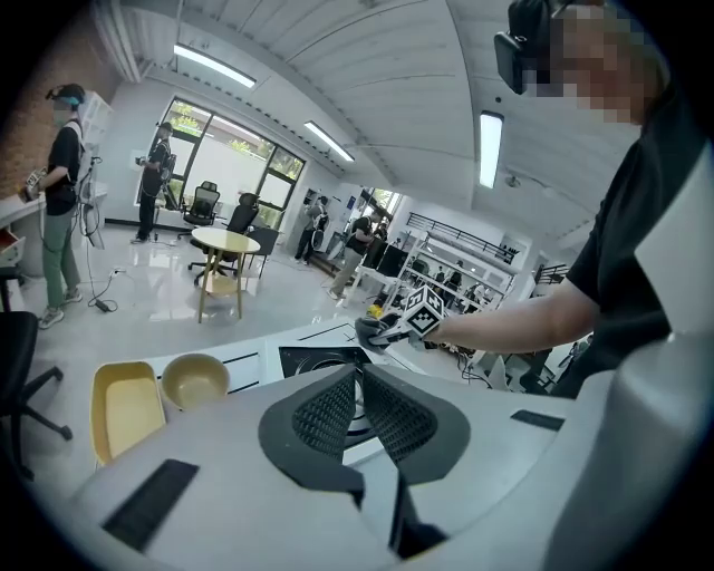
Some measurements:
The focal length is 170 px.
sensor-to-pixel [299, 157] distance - 3.95 m.
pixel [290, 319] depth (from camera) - 1.93 m.
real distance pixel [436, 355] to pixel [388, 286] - 1.54 m.
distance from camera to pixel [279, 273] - 3.03 m.
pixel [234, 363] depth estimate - 0.30 m.
